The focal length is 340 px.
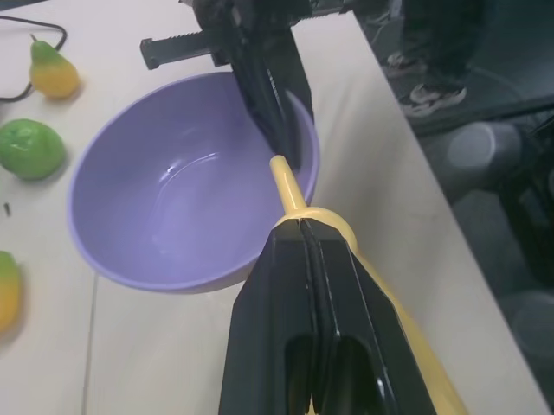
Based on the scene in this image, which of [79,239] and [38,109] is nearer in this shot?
[79,239]

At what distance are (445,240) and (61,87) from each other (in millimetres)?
499

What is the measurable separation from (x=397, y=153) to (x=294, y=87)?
20.5 cm

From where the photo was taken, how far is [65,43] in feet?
1.770

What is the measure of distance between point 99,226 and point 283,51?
0.427 feet

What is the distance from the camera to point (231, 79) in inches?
7.44

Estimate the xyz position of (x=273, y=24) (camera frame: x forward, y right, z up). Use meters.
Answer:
(0.170, -0.002, 0.093)

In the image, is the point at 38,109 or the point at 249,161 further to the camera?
the point at 38,109

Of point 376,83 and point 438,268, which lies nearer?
point 438,268

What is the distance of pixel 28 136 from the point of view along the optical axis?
14.56 inches

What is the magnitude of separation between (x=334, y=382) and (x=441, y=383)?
0.125ft

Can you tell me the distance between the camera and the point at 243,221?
194 millimetres

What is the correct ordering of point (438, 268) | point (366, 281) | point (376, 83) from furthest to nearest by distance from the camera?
point (376, 83) > point (438, 268) > point (366, 281)

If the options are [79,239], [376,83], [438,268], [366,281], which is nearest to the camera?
[366,281]

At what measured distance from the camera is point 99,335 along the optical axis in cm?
30.4

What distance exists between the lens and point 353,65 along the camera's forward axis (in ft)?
1.377

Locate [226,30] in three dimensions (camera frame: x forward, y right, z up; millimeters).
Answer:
(177, -26, 93)

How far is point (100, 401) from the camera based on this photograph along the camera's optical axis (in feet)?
0.907

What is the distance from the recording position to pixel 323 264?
0.068 m

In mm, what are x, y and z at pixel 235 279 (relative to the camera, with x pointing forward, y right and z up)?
(139, -17, -29)

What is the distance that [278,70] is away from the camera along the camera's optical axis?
0.174m

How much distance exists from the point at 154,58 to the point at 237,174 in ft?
0.289

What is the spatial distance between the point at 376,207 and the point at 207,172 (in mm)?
175
